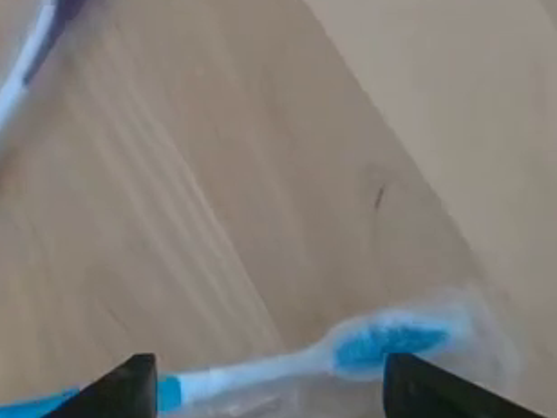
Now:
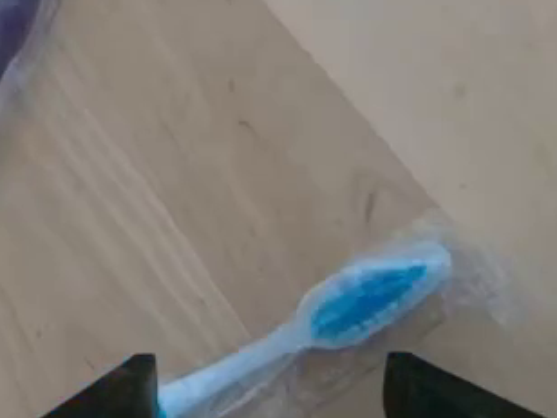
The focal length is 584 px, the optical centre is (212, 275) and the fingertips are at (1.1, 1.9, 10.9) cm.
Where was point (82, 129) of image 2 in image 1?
[125, 98]
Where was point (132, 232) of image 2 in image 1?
[166, 199]
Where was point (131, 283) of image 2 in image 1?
[161, 246]
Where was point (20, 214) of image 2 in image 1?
[61, 166]
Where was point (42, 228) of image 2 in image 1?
[82, 183]
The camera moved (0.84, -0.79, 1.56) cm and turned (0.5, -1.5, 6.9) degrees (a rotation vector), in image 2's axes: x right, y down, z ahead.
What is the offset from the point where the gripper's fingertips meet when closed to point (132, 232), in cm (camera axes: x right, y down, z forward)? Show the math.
Same point in image 1: (166, 199)
Lens distortion: small
Corrected for the turn = (166, 199) rotated by (-0.5, 1.5, -6.9) degrees = (173, 209)
Disparity in x = 173 - 132 = 41 px
Pixels from centre = 173 - 212 = -39 px
Depth = (focal length · move right - pixels from centre · move ahead) / disparity = (584 · 0.84 - (-39) · 1.56) / 41 = (490.56 - (-60.84)) / 41 = 551.4 / 41 = 13.4 cm
Right of the camera = (x - centre x) · depth / focal length = (132 - 212) · 13.4 / 584 = -1.8 cm
Down from the camera = (y - centre y) · depth / focal length = (232 - 275) · 13.4 / 584 = -1.0 cm
From the fingertips = (right, down, depth) - fingertips = (-1.8, -1.0, 13.4) - (1.1, 1.9, 10.9) = (-2.9, -2.9, 2.5) cm
If I closed now, would that point be between the fingertips? no
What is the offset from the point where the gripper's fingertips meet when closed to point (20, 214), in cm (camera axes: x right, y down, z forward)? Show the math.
Same point in image 1: (61, 166)
Lens distortion: small
Corrected for the turn = (61, 166) rotated by (-0.5, 1.5, -6.9) degrees = (66, 190)
Disparity in x = 66 - 20 = 46 px
Pixels from centre = 66 - 212 = -146 px
Depth = (focal length · move right - pixels from centre · move ahead) / disparity = (584 · 0.84 - (-146) · 1.56) / 46 = (490.56 - (-227.76)) / 46 = 718.32 / 46 = 15.6 cm
Right of the camera = (x - centre x) · depth / focal length = (20 - 212) · 15.6 / 584 = -5.1 cm
Down from the camera = (y - centre y) · depth / focal length = (214 - 275) · 15.6 / 584 = -1.6 cm
From the fingertips = (right, down, depth) - fingertips = (-5.1, -1.6, 15.6) - (1.1, 1.9, 10.9) = (-6.2, -3.5, 4.7) cm
If I closed now, would that point be between the fingertips? no
